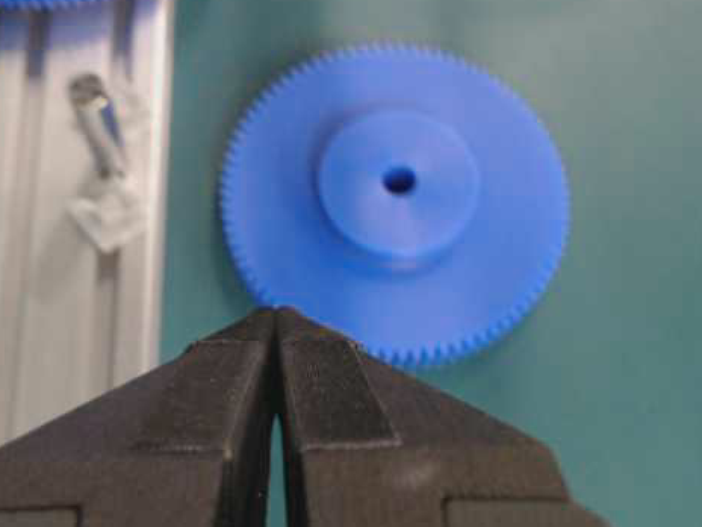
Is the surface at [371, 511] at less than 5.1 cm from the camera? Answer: no
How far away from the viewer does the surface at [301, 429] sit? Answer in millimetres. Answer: ~105 mm
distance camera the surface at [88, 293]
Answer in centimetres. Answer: ~31.2 cm
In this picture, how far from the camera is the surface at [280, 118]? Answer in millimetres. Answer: ~351 mm
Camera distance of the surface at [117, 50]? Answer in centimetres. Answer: ~35.1 cm
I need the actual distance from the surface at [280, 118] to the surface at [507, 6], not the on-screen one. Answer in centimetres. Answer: ~11.2 cm
